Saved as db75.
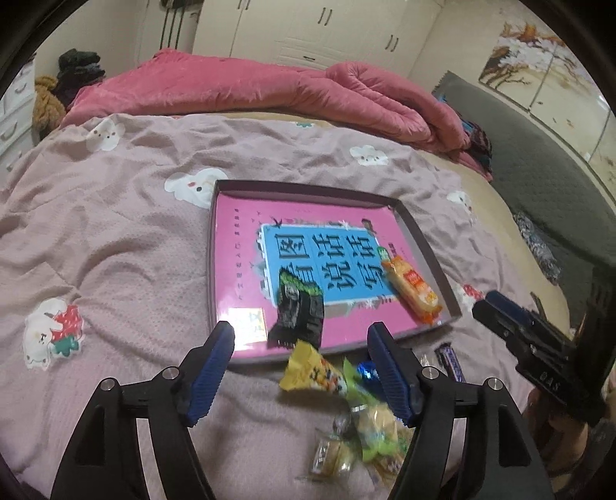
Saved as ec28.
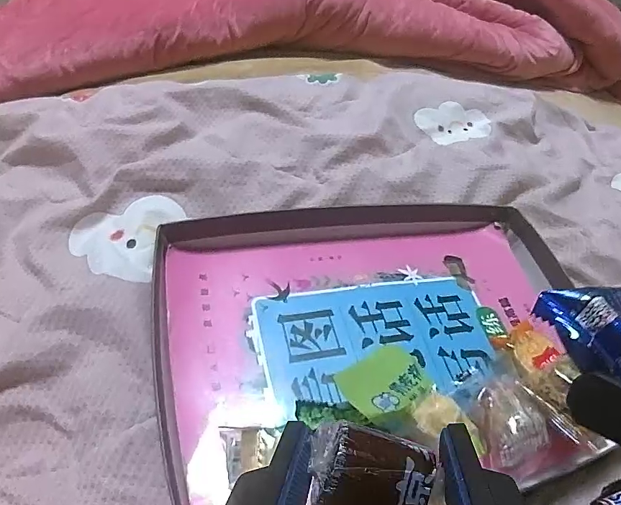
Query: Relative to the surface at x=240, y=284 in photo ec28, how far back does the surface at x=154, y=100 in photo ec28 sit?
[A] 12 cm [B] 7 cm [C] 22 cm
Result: [A] 12 cm
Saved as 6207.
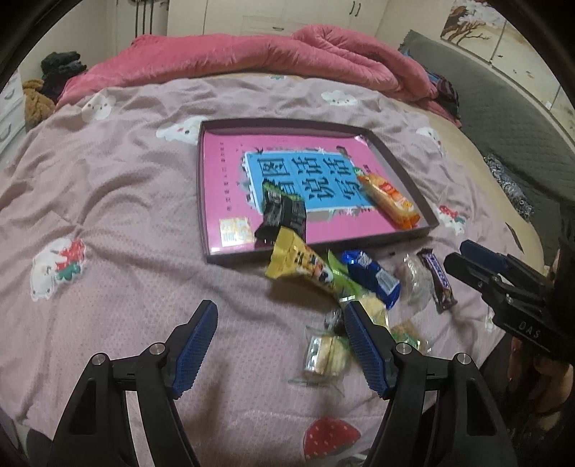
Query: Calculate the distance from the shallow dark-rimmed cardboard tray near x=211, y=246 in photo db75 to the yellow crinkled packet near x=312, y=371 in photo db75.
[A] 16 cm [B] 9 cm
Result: [A] 16 cm
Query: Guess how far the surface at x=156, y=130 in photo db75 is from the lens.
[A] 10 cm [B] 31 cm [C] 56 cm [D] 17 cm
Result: [B] 31 cm
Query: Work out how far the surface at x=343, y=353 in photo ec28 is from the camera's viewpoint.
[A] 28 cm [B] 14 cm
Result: [A] 28 cm
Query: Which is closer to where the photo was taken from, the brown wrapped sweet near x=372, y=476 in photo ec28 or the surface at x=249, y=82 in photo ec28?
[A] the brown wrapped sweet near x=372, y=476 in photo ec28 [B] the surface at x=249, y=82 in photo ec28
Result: [A] the brown wrapped sweet near x=372, y=476 in photo ec28
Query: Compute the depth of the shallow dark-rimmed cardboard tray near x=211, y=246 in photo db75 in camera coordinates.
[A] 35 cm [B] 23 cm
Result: [B] 23 cm
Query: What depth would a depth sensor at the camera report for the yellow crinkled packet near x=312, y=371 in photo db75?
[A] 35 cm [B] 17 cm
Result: [B] 17 cm
